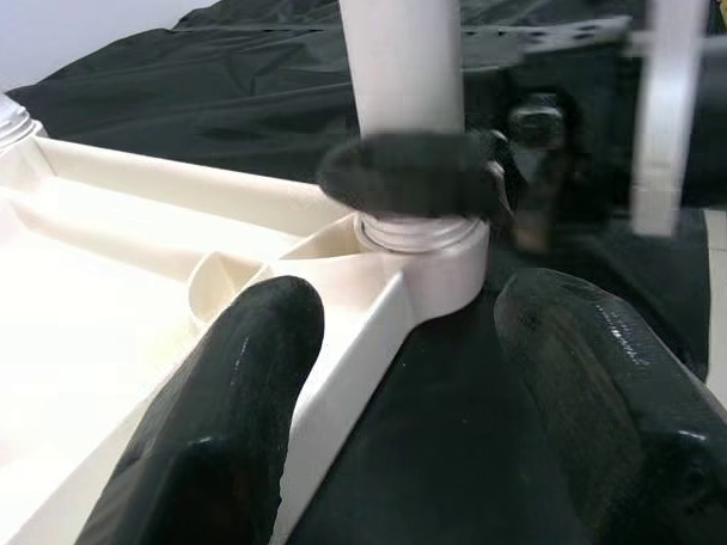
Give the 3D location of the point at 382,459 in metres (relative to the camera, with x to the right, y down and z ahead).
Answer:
(0.006, 0.062, 0.160)

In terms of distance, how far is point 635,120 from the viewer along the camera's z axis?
0.124 metres

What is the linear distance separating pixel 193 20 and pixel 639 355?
0.641m

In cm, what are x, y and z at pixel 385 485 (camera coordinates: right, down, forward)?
(0.7, 6.8, 15.4)

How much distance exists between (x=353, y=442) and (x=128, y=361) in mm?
95

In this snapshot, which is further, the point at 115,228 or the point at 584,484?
the point at 115,228

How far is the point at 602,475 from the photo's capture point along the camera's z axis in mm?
64

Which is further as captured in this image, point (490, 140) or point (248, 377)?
point (490, 140)

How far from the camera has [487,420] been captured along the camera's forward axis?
0.540 feet

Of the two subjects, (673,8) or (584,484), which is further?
(673,8)

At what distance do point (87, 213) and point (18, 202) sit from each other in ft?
0.152

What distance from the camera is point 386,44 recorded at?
0.149 m

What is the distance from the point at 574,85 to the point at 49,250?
265 mm

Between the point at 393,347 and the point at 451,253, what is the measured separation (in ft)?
0.131

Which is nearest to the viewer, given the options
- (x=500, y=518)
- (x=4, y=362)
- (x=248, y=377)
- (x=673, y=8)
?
(x=248, y=377)

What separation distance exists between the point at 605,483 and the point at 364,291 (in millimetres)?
128

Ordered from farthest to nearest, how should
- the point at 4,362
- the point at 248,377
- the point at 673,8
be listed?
the point at 4,362
the point at 673,8
the point at 248,377

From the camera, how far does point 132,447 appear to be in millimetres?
62

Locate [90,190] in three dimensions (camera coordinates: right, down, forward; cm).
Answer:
(-15.7, -4.7, 27.8)

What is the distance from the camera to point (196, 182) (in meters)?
0.248

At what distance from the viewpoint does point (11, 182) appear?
0.281 metres

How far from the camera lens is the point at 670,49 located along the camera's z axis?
113 millimetres

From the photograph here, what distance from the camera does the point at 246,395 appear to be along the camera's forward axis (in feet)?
0.208
